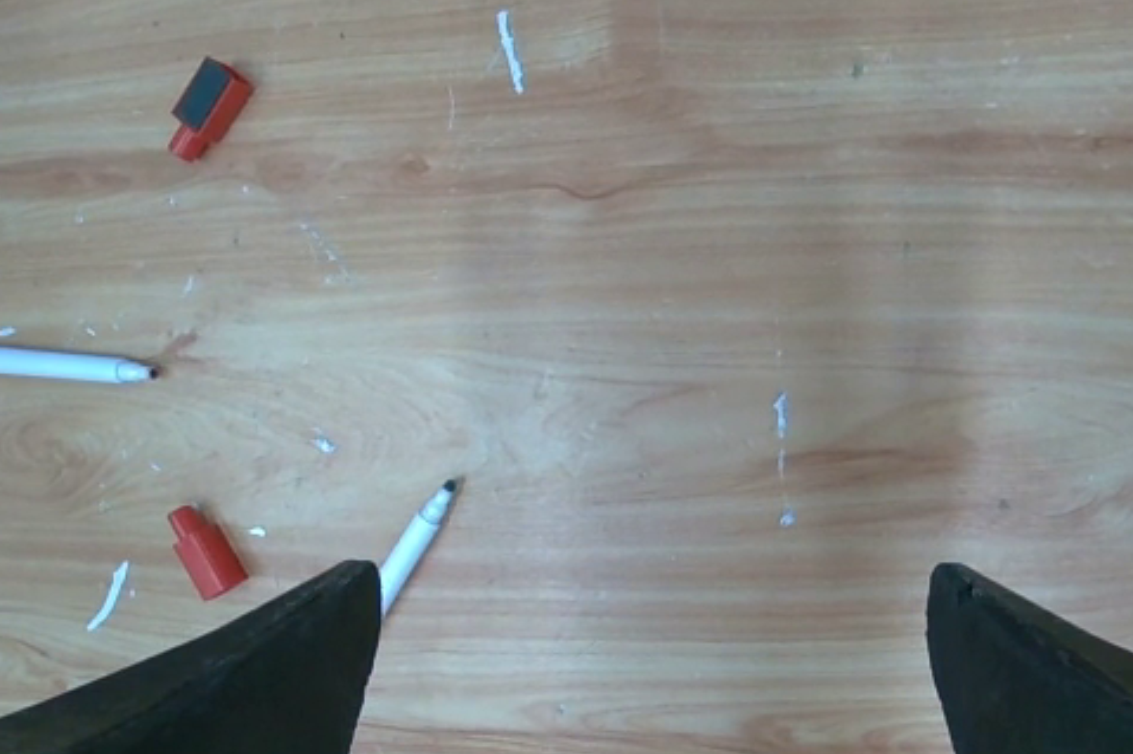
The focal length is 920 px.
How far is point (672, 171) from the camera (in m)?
0.284
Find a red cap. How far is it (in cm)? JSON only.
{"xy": [204, 551], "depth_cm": 32.4}
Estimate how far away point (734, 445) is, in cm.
29.0
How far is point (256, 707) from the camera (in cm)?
10.6
